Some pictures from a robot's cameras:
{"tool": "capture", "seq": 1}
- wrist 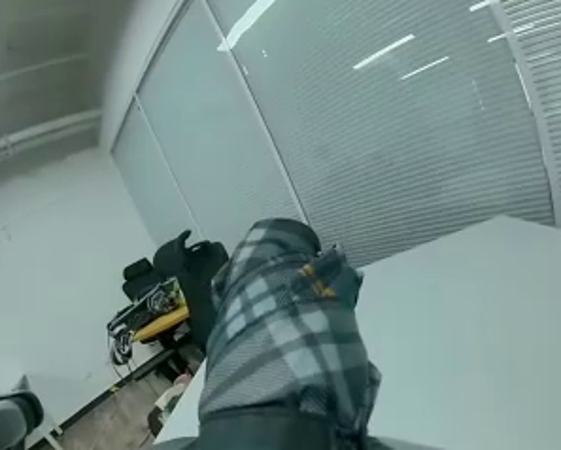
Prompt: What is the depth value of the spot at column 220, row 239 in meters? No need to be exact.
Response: It's 2.0 m away.

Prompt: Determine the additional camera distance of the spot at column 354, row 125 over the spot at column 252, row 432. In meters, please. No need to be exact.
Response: 1.1 m, approximately.

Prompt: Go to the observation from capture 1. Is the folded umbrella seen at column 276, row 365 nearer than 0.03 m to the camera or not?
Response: no

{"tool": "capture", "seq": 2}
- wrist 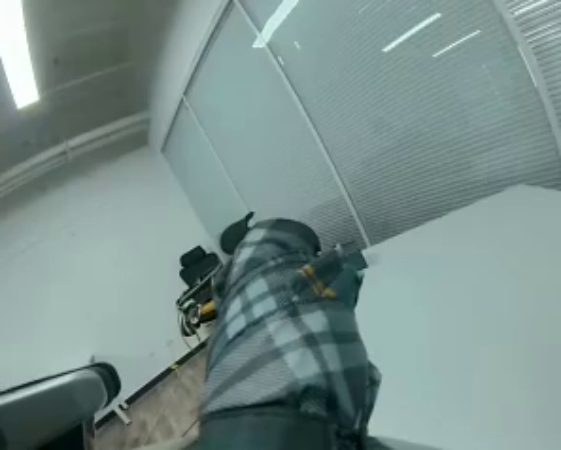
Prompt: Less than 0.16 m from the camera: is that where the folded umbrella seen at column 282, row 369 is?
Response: yes

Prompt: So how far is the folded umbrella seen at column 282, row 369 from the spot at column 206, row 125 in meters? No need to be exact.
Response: They're about 2.5 m apart.

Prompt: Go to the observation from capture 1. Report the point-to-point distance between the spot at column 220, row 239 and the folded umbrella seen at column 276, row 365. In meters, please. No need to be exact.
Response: Approximately 2.0 m.

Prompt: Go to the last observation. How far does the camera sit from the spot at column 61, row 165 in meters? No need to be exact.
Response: Depth: 2.7 m.

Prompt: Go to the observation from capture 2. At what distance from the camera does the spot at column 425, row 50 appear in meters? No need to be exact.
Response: The depth is 1.0 m.

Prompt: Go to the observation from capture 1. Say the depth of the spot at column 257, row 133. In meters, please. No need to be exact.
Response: The spot at column 257, row 133 sits about 1.5 m away.

